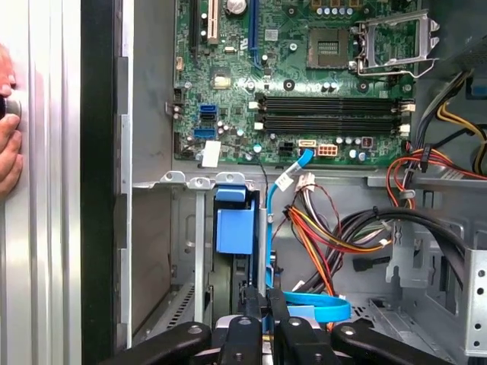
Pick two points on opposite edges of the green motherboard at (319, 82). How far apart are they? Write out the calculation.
Real size ≈ 24.3 cm
Endpoints: (175, 82), (413, 82)
Size in the image = 413 - 175 = 238 px
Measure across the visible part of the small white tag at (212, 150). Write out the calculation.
Real size ≈ 2.4 cm
Endpoints: (209, 167), (214, 140)
Size in the image = sqrt((214 - 209)^2 + (167 - 140)^2) = 27 px
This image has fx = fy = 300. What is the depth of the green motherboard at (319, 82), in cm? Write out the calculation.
Depth = focal length * real size / size in the image = 300 * 24.3 / 238 = 30.6 cm
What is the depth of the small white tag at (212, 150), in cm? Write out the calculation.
Depth = focal length * real size / size in the image = 300 * 2.4 / 27 = 26.7 cm
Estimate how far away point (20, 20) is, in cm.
34.1
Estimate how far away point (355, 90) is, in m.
0.304
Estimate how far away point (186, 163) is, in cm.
32.5
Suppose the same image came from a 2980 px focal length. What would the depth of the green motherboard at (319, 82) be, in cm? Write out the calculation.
Depth = focal length * real size / size in the image = 2980 * 24.3 / 238 = 304.3 cm
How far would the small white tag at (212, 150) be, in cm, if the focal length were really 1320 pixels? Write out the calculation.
Depth = focal length * real size / size in the image = 1320 * 2.4 / 27 = 117.3 cm
